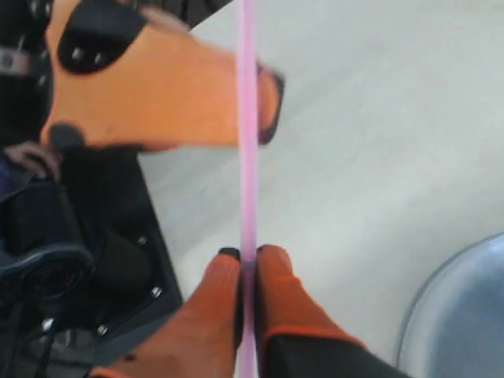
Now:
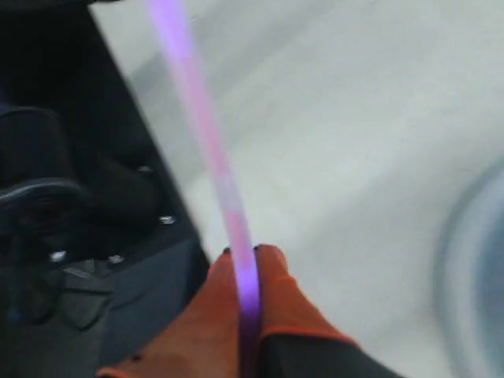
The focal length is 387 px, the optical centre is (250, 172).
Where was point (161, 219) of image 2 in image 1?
[152, 291]
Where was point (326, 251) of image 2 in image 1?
hidden
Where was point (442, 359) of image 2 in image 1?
out of view
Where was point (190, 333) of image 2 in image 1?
on the gripper
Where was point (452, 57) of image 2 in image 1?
[417, 154]
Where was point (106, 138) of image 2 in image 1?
[110, 209]
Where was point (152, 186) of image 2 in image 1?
[149, 256]
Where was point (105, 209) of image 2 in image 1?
[105, 278]
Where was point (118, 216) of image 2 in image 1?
[115, 285]
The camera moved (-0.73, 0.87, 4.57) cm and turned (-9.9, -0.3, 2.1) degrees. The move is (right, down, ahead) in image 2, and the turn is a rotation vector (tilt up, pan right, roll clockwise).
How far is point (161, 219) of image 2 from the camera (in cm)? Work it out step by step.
In image 1: (152, 291)
Lens distortion: small
Corrected for the turn = (152, 291) rotated by (9.9, 0.3, -2.1) degrees = (161, 224)
Disparity in y = 224 - 219 = 5 px, too small to triangulate
Estimated depth ≈ 41.4 cm
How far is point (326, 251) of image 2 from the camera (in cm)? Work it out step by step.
In image 1: hidden, so can't triangulate
Estimated depth ≈ 33.8 cm
